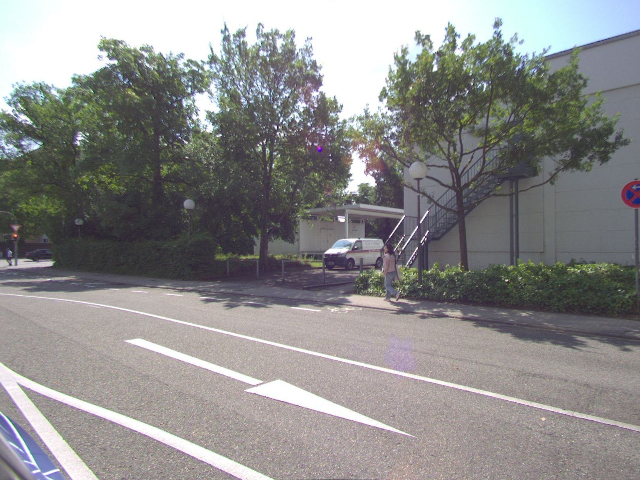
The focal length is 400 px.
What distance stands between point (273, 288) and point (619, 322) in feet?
35.8

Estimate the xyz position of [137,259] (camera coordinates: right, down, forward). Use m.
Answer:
(-10.39, 1.08, 23.22)

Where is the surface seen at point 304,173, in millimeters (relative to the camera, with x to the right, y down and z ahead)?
(-820, -3451, 21154)

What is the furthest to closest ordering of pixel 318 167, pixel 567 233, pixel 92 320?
pixel 318 167, pixel 567 233, pixel 92 320

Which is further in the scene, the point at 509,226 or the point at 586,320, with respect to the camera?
the point at 509,226

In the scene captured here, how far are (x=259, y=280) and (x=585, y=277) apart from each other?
42.5ft

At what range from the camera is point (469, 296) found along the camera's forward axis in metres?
10.5

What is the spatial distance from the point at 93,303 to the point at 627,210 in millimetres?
17592

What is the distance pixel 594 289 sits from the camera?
28.5 ft

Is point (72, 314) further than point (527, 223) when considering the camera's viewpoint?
No

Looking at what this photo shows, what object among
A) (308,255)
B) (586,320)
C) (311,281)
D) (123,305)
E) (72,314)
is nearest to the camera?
(586,320)

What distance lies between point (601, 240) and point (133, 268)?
2360cm

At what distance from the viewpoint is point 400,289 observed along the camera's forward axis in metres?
10.8

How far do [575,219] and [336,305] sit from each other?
10.1 meters

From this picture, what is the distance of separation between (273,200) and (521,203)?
40.9 ft

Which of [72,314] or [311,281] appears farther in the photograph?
[311,281]

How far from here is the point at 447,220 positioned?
18.0 m

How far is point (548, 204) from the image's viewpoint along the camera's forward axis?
1522cm

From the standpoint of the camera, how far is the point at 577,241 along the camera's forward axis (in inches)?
575

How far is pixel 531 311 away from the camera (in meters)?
9.08

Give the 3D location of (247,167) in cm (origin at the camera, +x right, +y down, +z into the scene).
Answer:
(-369, -365, 2069)

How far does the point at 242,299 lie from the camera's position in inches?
504

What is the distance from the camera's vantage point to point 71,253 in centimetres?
3085
